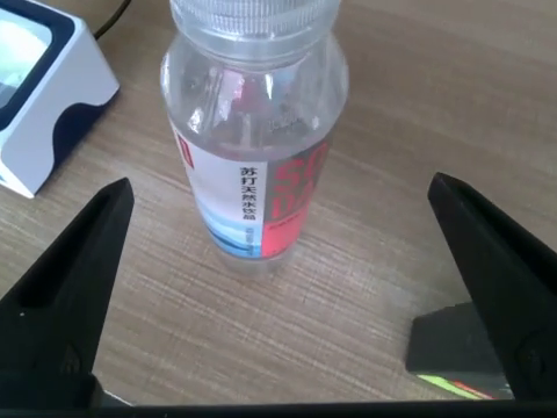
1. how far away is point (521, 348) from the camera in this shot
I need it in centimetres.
Approximately 8.3 centimetres.
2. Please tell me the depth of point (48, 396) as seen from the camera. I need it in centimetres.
Somewhere near 5.8 centimetres.
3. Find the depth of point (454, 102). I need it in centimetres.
Depth: 29.2 centimetres.
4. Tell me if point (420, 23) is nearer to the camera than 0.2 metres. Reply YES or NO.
NO.
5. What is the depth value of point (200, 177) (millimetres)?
The depth is 123 millimetres.
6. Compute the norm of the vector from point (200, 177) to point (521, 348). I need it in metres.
Just about 0.096 metres.
